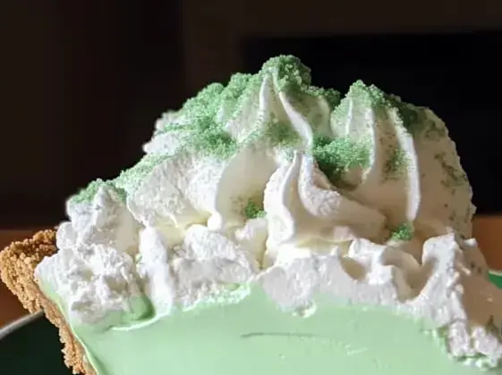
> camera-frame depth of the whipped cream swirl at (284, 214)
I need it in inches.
13 in
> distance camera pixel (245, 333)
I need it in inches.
13 in
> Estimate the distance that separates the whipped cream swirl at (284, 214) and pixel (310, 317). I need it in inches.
1 in
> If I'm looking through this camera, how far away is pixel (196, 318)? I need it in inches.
14 in
